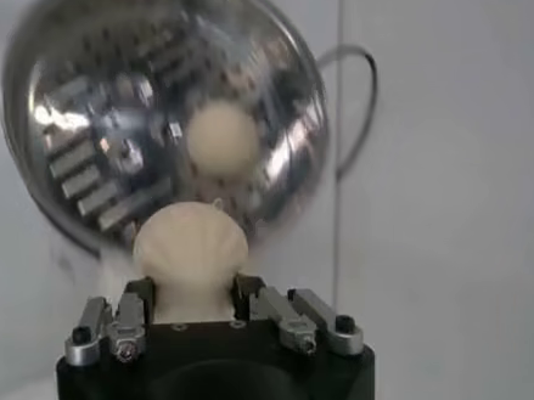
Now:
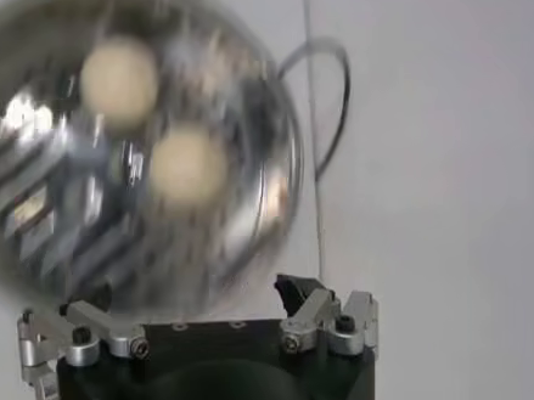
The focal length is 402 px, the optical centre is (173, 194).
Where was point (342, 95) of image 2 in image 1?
[368, 101]
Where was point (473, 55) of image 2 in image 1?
[500, 78]
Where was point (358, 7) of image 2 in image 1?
[390, 23]
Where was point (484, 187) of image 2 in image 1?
[502, 204]
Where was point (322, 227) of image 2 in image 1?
[340, 222]
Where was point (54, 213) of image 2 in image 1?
[100, 159]
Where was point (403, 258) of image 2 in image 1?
[416, 261]
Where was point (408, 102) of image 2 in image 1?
[432, 115]
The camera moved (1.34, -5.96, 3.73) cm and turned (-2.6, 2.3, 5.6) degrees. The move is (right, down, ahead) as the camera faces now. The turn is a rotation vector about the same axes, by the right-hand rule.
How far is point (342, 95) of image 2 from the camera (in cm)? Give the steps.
Same point in image 1: (368, 101)
Lens distortion: small
Without the rotation = (368, 101) rotated by (2.6, -2.3, -5.6) degrees = (340, 66)
Parallax in y = 66 - 95 = -29 px
Pixels from centre = 66 - 194 = -128 px
Depth = (focal length · move down - pixels from centre · move ahead) / parallax = (402 · (-5.96) - (-128) · 3.73) / (-29) = (-2395.92 - (-477.44)) / (-29) = -1918.48 / (-29) = 66.2 cm
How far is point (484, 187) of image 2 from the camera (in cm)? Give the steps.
Same point in image 1: (502, 204)
Lens distortion: too large to triangulate
Estimated depth ≈ 68.1 cm
